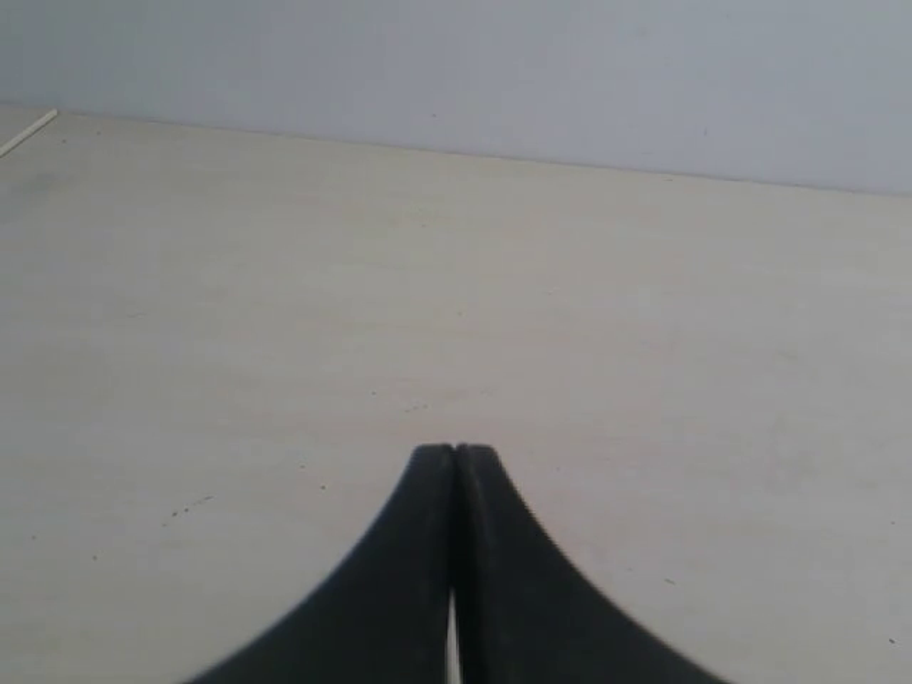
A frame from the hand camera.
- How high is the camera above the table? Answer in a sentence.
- The camera is at 26.0cm.
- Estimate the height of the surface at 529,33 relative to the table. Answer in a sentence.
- It's 11.5cm up.
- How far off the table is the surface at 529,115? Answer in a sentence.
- It's 4.4cm up.
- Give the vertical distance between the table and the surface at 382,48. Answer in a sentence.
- Its height is 9.1cm.
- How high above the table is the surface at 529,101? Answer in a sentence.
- Its height is 5.6cm.
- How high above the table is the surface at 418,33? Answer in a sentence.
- It's 10.6cm up.
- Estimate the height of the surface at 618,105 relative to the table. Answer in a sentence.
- Its height is 6.1cm.
